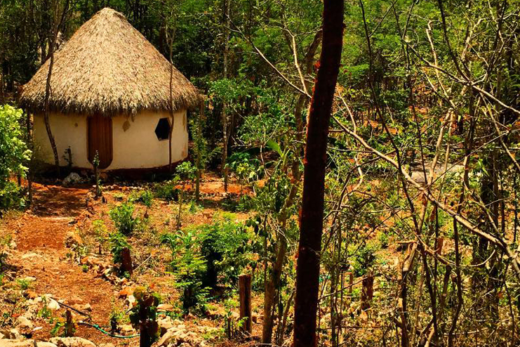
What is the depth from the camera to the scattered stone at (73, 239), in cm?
882.0
